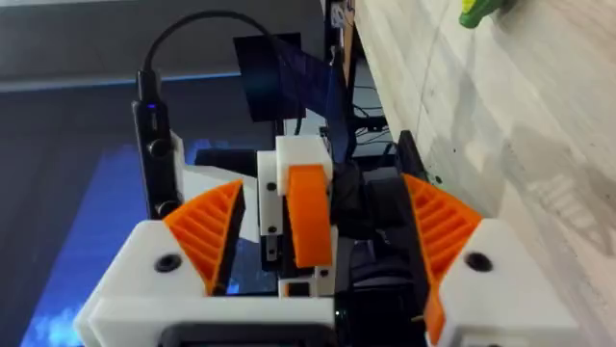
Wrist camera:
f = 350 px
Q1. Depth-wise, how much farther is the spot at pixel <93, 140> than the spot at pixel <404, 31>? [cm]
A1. Roughly 246.8 cm

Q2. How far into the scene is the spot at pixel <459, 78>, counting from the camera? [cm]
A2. Roughly 33.7 cm

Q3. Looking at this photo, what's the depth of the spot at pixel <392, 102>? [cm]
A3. Roughly 57.1 cm

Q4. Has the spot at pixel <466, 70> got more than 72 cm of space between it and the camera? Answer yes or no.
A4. No

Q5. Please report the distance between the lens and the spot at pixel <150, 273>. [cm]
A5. Roughly 12.8 cm

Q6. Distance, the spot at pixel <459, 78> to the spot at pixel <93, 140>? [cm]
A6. Roughly 328.0 cm

